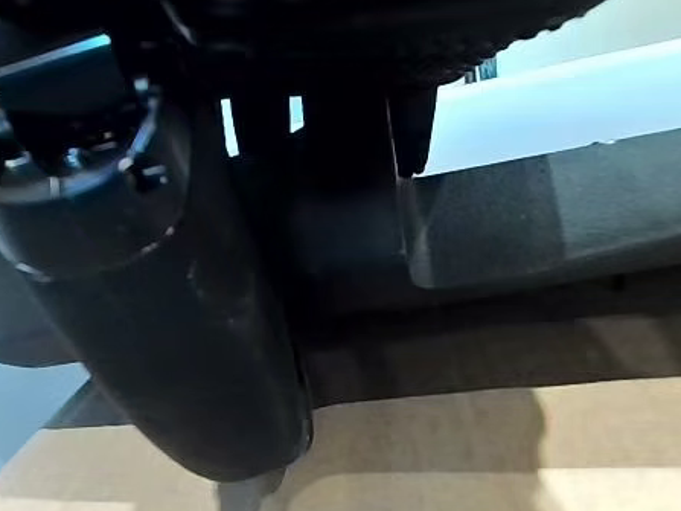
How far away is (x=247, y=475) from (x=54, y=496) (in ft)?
0.19

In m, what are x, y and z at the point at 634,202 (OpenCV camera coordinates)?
(0.054, -0.010, 0.091)

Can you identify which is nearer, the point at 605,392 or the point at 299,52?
the point at 299,52

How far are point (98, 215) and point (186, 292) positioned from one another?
0.01 m

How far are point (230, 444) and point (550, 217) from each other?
72 millimetres

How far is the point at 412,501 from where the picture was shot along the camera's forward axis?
0.269 ft

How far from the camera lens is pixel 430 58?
6.2 centimetres

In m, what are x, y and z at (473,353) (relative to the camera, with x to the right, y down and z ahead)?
(0.030, 0.022, 0.109)

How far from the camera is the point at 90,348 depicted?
0.06m

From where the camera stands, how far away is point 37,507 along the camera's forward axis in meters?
0.10

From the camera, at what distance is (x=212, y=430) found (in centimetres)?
7.3

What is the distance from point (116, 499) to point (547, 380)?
0.318 ft

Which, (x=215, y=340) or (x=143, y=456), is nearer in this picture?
(x=215, y=340)

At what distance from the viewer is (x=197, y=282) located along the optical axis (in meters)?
0.06

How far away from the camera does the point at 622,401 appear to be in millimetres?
93

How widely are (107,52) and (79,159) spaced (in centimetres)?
1.2

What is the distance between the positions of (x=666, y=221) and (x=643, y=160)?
12 mm

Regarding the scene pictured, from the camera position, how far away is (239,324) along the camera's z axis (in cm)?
6.6

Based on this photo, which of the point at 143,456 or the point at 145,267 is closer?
the point at 145,267

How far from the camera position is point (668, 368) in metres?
0.10

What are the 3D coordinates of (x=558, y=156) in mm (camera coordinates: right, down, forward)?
(41, -19, 94)
